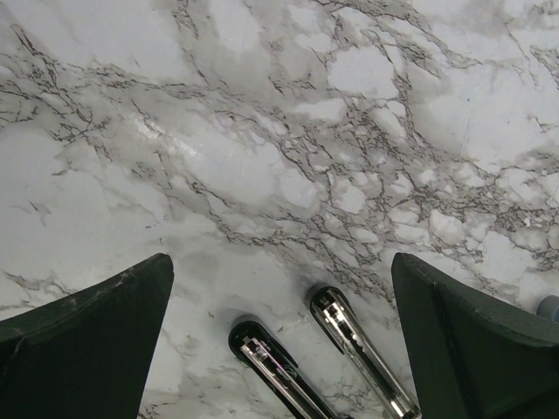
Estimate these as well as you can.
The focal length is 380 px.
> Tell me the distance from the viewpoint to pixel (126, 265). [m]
It's roughly 0.274 meters from the lens.
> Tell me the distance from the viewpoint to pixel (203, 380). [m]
It's roughly 0.292 meters from the lens.
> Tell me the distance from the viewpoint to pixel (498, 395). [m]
It's roughly 0.071 meters from the lens.
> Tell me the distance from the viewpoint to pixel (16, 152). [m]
It's roughly 0.255 meters from the lens.
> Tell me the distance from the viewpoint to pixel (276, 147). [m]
It's roughly 0.284 meters from the lens.
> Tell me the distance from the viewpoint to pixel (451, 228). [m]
It's roughly 0.316 meters from the lens.
